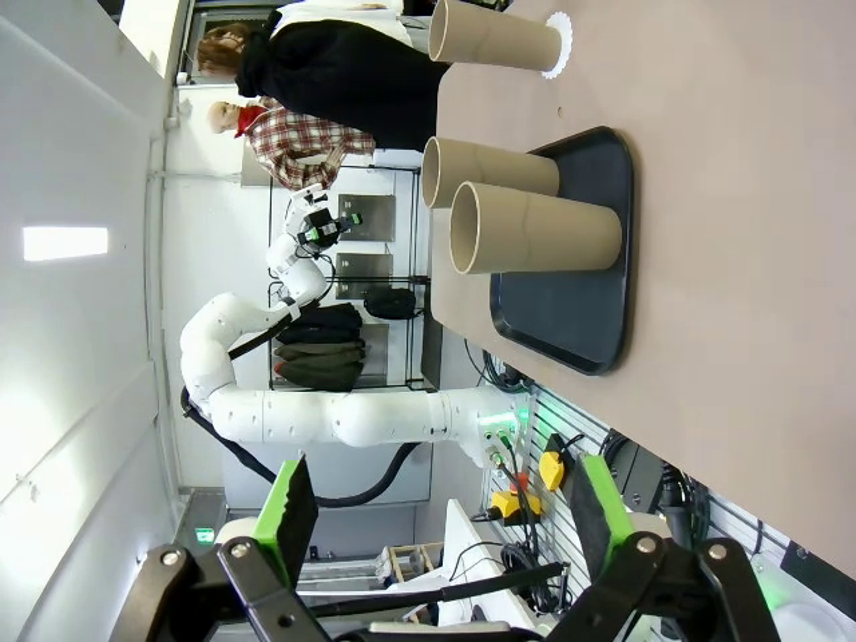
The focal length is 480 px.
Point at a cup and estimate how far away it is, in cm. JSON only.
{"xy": [506, 230], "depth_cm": 40.7}
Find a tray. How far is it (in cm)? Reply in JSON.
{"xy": [566, 314], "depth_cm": 56.4}
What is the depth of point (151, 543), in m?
3.405
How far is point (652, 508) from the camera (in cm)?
57.0
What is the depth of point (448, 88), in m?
0.991
